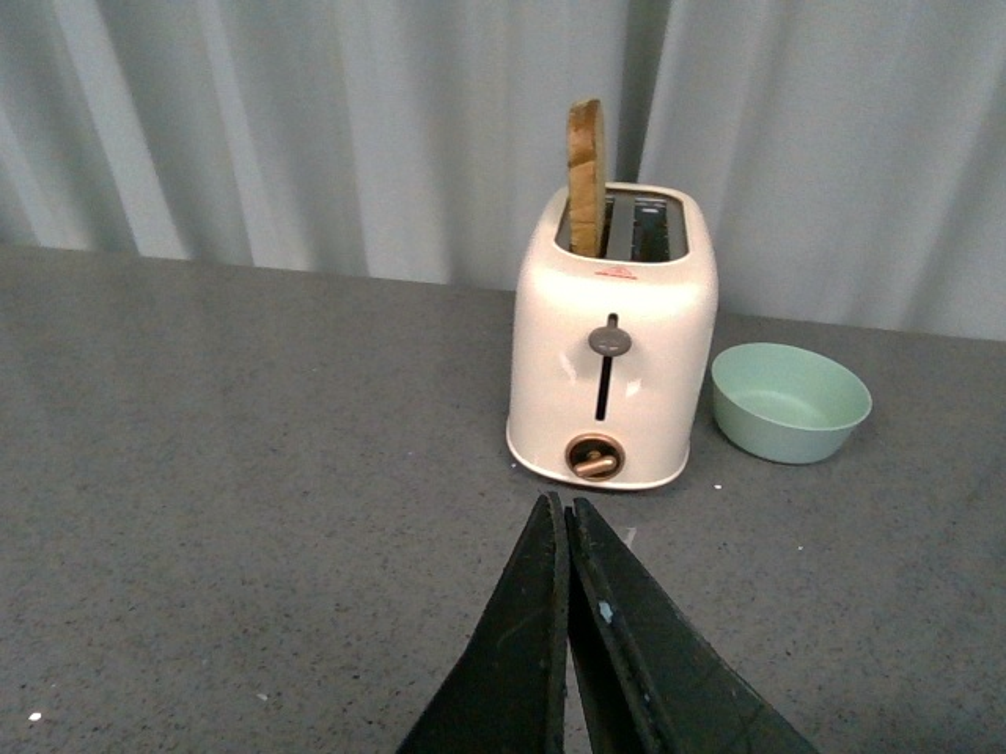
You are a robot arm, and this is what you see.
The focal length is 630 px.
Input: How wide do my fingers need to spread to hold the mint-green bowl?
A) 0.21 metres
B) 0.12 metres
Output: B
